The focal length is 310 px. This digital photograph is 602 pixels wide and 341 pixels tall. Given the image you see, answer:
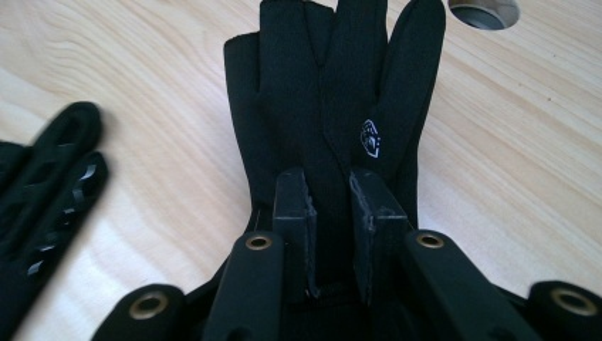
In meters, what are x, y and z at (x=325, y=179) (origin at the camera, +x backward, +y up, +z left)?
(-0.105, -0.003, -0.009)

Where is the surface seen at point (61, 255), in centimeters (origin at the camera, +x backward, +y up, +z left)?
(-14.3, -4.0, 11.1)

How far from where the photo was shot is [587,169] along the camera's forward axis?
164mm

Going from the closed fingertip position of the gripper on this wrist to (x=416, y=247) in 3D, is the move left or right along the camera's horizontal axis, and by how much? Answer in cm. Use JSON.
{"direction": "right", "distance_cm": 1.7}

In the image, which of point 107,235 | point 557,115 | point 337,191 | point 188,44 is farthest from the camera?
point 188,44

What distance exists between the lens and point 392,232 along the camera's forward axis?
2.96 inches

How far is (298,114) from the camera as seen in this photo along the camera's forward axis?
109mm

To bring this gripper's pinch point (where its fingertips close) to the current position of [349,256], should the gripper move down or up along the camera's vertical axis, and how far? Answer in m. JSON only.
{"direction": "down", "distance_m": 0.021}

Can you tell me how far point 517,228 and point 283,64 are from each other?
137mm

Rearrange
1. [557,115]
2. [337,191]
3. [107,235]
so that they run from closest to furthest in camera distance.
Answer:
1. [337,191]
2. [107,235]
3. [557,115]

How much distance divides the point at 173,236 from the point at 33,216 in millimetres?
63

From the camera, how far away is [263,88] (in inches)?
4.40

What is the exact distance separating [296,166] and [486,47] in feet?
0.576

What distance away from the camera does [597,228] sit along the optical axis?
0.493 ft

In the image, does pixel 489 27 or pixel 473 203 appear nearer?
pixel 473 203

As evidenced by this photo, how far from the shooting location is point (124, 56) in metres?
0.203

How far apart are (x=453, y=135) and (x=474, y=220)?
5.0 cm

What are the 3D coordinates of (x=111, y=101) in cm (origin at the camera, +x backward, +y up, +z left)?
(-18.6, 4.2, 11.4)

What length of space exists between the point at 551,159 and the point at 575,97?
52 mm

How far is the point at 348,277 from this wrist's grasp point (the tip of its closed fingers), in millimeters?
32

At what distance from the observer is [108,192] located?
15.9cm

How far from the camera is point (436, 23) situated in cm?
10.7

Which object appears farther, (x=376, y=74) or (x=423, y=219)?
(x=423, y=219)

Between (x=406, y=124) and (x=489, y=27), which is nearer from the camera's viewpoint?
(x=406, y=124)

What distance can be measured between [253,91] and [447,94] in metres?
0.130

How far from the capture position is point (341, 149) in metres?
0.108

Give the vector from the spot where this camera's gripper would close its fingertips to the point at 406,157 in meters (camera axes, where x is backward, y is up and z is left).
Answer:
(-0.009, 0.012, -0.033)
